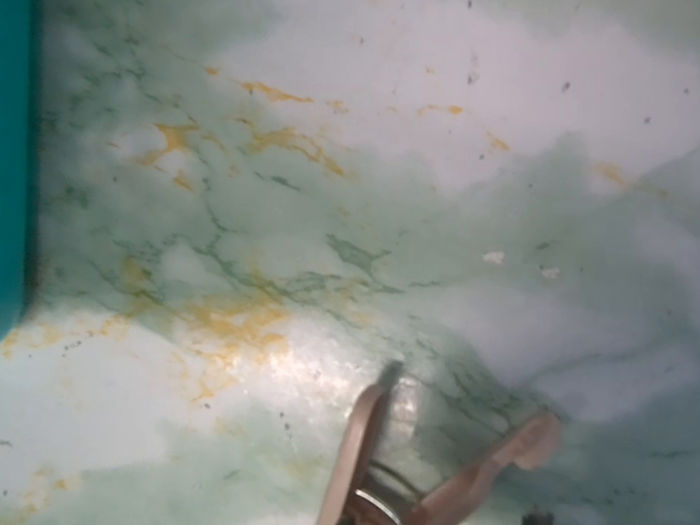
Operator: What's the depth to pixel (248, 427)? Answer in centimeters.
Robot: 13.1 cm
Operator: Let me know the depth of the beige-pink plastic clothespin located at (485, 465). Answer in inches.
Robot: 4.3 in
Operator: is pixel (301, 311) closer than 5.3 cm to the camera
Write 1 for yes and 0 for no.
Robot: 0
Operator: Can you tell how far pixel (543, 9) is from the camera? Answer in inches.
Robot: 3.8 in
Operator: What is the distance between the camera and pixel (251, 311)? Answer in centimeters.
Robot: 12.7 cm
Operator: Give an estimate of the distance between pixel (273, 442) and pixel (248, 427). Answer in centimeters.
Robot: 0.8 cm
